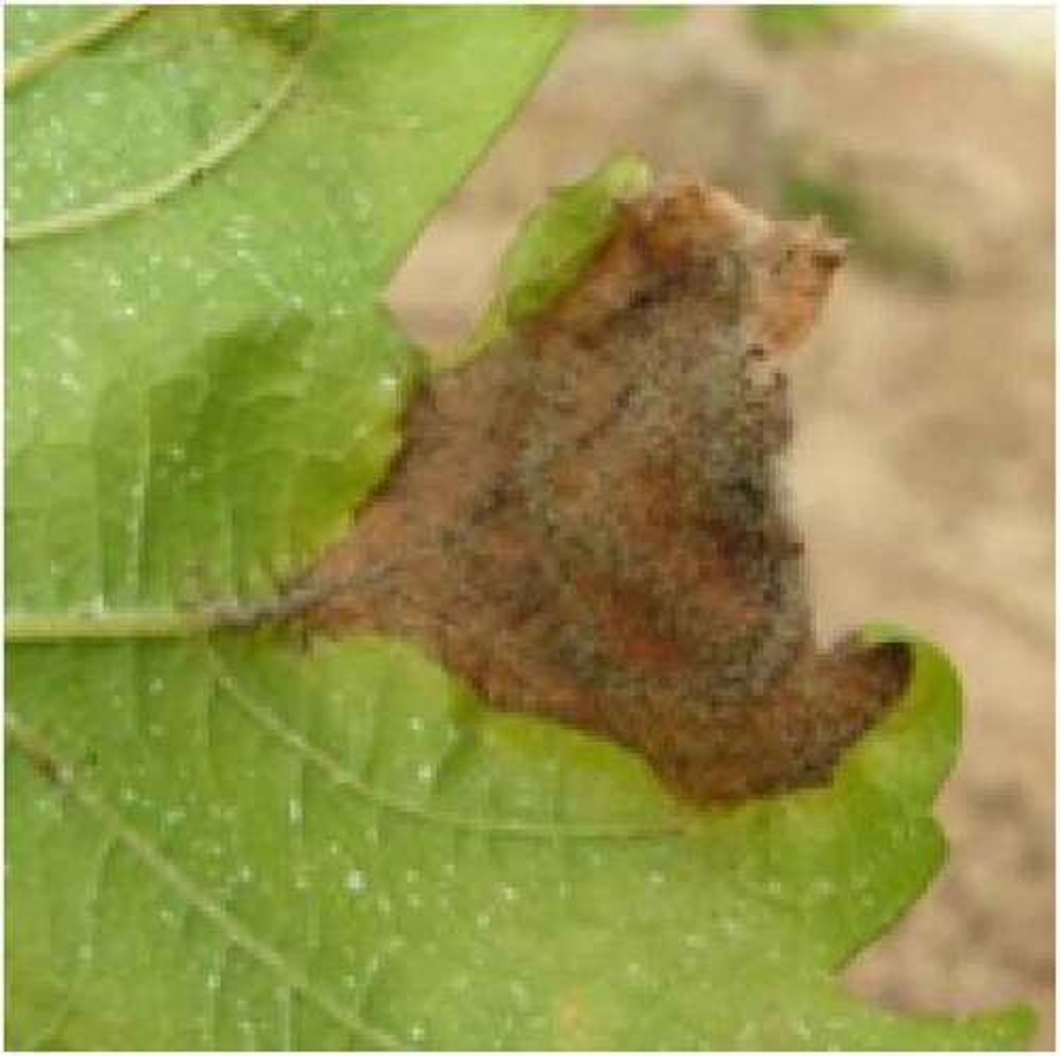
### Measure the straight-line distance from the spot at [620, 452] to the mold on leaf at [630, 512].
0.003 metres

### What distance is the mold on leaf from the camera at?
0.187 metres

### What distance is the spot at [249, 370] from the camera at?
0.186 metres

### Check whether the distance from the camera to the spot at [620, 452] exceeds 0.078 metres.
Yes

